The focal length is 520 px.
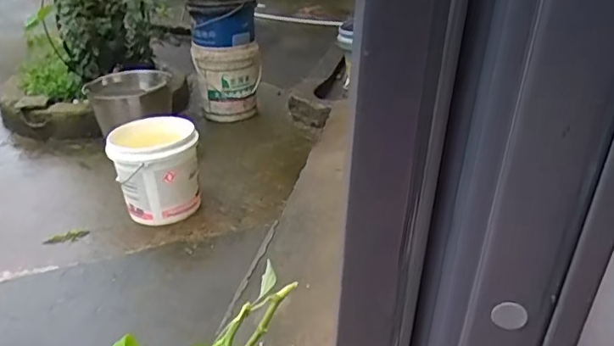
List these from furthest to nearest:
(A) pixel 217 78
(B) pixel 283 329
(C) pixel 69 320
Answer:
(A) pixel 217 78, (C) pixel 69 320, (B) pixel 283 329

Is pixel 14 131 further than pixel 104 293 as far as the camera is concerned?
Yes

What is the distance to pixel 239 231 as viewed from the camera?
1.488 meters

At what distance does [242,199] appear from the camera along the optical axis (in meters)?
1.646

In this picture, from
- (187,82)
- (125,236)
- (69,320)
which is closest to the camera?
(69,320)

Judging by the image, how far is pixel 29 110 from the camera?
1956 millimetres

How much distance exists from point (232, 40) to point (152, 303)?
104.1 cm

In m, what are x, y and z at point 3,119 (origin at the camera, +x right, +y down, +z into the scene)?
(-1.199, -0.210, 2.050)

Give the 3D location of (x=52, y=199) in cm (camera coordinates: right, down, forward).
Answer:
(-80.6, 8.4, 163.8)

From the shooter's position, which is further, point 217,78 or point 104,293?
point 217,78

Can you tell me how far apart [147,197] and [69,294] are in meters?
0.330

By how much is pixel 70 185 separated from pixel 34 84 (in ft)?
2.148

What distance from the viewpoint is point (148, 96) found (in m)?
1.711

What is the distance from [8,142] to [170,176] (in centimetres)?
93.6

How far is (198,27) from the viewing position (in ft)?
6.239

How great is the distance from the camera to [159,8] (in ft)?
6.691

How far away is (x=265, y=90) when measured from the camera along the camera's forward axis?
7.427ft

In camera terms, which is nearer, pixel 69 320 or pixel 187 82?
pixel 69 320

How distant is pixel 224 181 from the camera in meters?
1.659

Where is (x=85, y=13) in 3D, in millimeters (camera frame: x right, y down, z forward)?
(-788, -565, 1840)

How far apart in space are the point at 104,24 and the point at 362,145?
1731 millimetres

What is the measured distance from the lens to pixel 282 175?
71.47 inches

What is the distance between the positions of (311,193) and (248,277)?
0.340 meters
